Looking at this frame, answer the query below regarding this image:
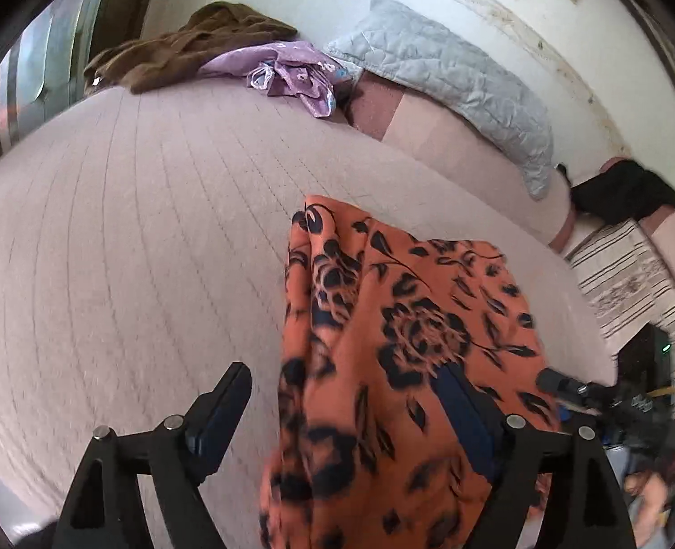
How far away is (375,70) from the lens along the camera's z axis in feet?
1.537

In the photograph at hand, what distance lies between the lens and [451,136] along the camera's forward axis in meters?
0.554

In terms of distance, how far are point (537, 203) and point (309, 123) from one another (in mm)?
630

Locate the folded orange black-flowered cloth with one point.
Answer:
[388, 365]

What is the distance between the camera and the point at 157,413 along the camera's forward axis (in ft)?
0.391

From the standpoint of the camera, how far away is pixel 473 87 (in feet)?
1.529

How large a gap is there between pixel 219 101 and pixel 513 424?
1.834 feet

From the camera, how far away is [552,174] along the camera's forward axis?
53.9cm

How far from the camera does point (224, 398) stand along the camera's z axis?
0.078 meters

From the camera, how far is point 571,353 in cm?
35.3

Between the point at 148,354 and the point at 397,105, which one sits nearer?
the point at 148,354

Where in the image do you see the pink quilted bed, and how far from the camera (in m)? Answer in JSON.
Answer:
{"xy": [141, 252], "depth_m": 0.179}

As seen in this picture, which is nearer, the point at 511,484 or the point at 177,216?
the point at 511,484

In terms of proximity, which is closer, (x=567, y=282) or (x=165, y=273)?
(x=165, y=273)

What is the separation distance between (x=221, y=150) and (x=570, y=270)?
0.896 metres

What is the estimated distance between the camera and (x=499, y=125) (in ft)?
1.616

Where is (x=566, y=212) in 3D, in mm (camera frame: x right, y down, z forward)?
(680, -196, 596)

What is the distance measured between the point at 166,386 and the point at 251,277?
107 mm

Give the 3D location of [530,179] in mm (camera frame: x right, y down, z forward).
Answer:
(499, -256, 561)
